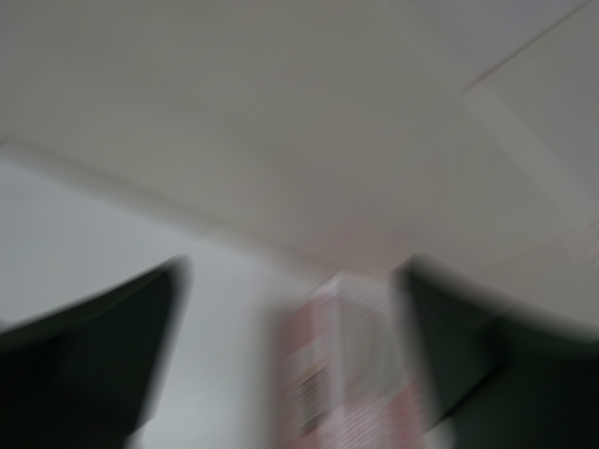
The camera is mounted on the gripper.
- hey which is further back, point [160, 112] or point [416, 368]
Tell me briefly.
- I think point [416, 368].
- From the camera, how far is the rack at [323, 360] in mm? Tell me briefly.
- It's roughly 637 millimeters from the lens.
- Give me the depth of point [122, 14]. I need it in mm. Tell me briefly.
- The camera is 440 millimeters from point [122, 14].
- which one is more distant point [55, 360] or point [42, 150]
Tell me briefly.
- Looks like point [42, 150].
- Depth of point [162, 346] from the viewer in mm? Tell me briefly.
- I'd say 131 millimeters.
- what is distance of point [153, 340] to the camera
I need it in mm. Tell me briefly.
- I'd estimate 122 millimeters.
